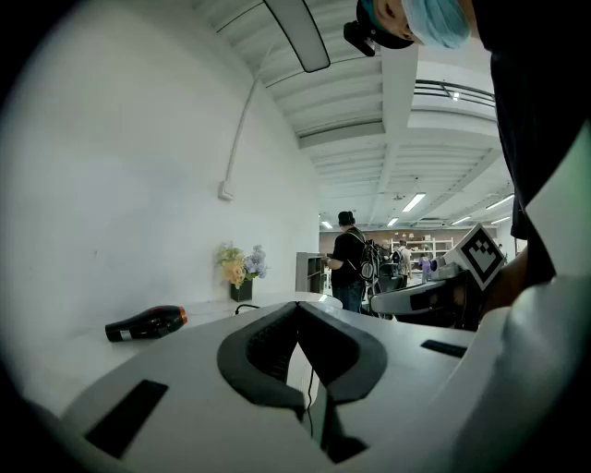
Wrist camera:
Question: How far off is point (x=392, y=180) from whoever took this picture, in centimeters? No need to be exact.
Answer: 245 cm.

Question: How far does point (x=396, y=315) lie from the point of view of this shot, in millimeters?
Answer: 140 mm.

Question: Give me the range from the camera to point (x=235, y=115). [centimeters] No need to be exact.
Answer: 74 cm.

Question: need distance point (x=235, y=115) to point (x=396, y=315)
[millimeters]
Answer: 1223 mm.

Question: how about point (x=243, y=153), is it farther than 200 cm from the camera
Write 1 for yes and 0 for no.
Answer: 0

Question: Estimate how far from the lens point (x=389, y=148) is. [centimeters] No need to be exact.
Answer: 153 cm.

